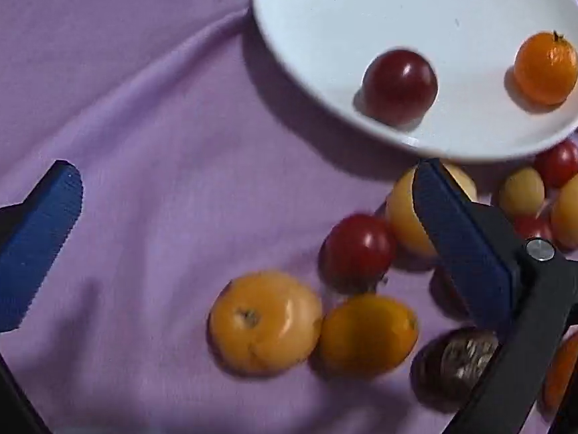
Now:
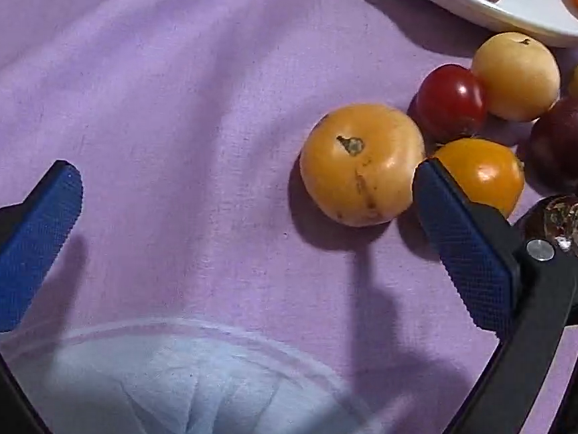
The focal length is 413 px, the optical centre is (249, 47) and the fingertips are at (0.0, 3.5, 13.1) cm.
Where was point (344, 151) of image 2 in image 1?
[242, 323]
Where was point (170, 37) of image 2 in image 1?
[97, 182]
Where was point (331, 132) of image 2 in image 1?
[232, 303]
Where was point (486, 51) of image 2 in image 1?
[398, 194]
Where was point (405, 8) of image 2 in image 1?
[327, 131]
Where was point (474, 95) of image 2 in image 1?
[380, 244]
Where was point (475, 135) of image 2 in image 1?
[377, 284]
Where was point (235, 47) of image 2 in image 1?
[156, 194]
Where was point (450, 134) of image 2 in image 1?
[354, 283]
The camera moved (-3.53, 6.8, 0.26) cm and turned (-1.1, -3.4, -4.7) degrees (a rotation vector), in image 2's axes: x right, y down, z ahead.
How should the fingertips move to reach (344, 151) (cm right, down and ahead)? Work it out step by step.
Match in image 1: (242, 323)
Lens distortion: too large to triangulate
Depth by eye: about 13.0 cm
Right of the camera: about 3.1 cm
Down from the camera: about 3.4 cm
From the fingertips = (right, down, depth) - fingertips = (3.1, 3.4, 13.0) - (0.0, 3.5, 13.1) = (3.1, -0.1, -0.1) cm
Is that point where the fingertips would close? maybe
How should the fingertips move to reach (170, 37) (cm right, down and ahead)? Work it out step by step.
Match in image 1: (97, 182)
Lens distortion: too large to triangulate
Depth by eye: about 20.8 cm
Right of the camera = (x - centre x) * depth / focal length = (170 - 249) * 20.8 / 413 = -4.0 cm
Down from the camera = (y - centre y) * depth / focal length = (37 - 47) * 20.8 / 413 = -0.5 cm
From the fingertips = (right, down, depth) - fingertips = (-4.0, -0.5, 20.8) - (0.0, 3.5, 13.1) = (-4.0, -4.0, 7.7) cm
Is that point where the fingertips would close? no
